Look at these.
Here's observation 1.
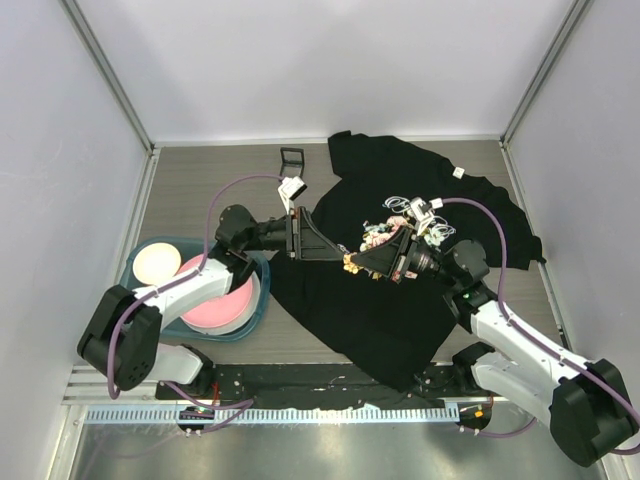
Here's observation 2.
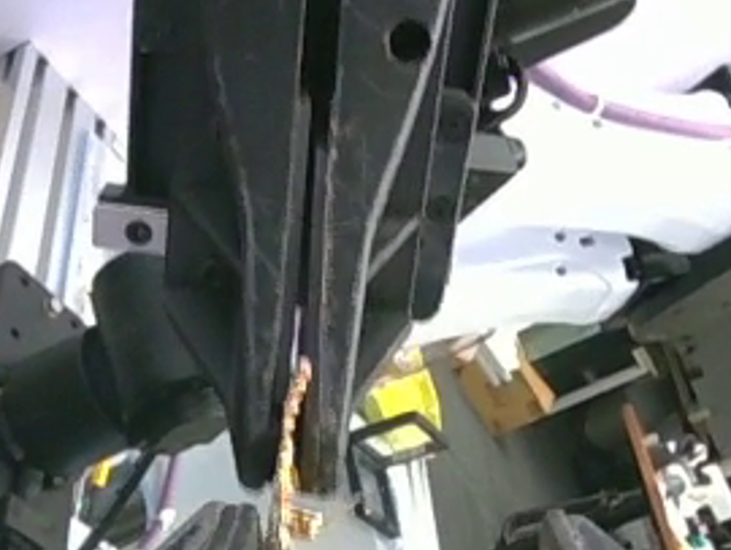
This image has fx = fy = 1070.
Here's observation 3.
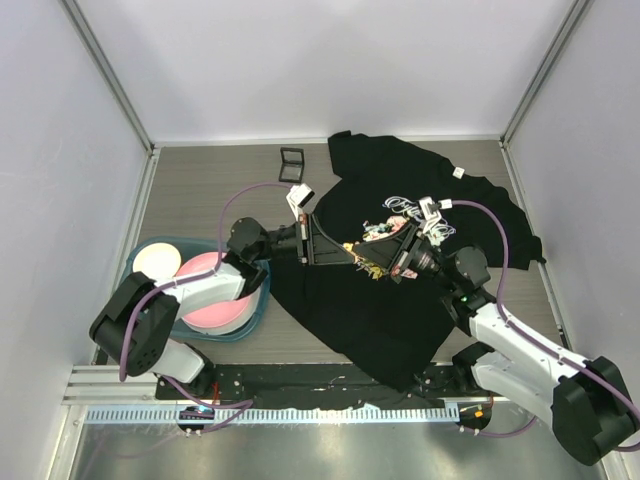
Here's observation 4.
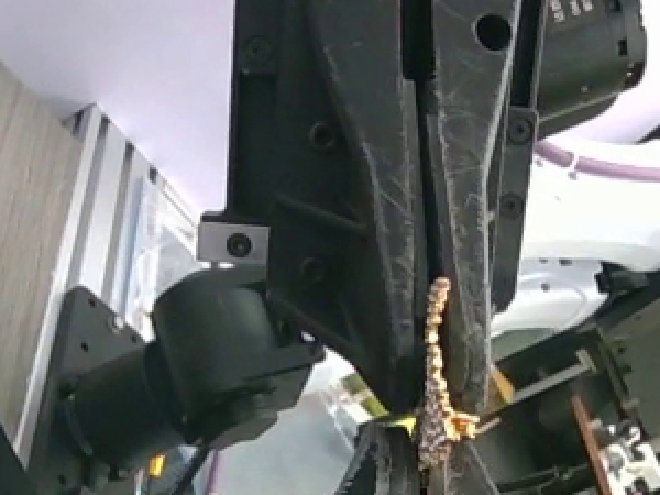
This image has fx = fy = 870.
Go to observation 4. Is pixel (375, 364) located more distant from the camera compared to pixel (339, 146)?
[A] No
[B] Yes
[A]
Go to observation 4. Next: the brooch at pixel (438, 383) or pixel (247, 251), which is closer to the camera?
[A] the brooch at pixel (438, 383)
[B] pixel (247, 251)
[A]
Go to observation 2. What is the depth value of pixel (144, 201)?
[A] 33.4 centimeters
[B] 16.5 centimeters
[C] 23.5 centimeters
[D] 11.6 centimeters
[C]
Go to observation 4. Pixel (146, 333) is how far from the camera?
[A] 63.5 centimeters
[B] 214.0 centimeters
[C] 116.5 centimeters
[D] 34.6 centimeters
[A]
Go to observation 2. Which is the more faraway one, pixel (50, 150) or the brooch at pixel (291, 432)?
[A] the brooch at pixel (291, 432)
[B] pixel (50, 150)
[B]
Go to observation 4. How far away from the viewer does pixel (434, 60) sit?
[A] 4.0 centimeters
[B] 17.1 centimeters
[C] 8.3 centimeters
[B]
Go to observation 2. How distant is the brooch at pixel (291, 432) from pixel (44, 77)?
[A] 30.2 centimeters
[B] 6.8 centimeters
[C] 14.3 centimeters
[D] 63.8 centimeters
[D]
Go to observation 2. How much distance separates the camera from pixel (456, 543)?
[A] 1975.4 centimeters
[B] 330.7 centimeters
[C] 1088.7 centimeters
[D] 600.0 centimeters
[B]
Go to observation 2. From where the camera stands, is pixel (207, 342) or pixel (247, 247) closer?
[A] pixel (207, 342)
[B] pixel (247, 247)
[B]
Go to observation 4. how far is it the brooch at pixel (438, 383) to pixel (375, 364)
1.5 centimeters.
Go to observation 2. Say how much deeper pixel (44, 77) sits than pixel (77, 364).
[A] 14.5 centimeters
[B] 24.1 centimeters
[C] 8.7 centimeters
[B]
